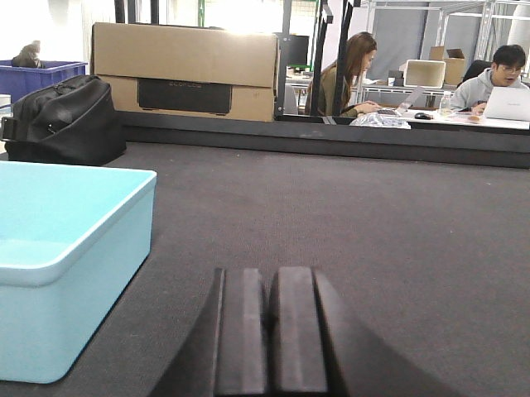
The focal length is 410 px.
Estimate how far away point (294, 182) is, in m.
0.812
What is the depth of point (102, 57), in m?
1.039
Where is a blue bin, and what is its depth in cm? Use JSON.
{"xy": [19, 82], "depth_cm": 155.7}
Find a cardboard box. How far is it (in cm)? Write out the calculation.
Location: (180, 70)
Edge pixels: (94, 64), (276, 77)
Size in pixels = sqrt((276 - 94)^2 + (77 - 64)^2) = 182 px
Real size ≈ 46.5 cm
Distance = focal length * real size / size in pixels = 410 * 46.5 / 182 = 104.8 cm
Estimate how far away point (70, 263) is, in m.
0.283
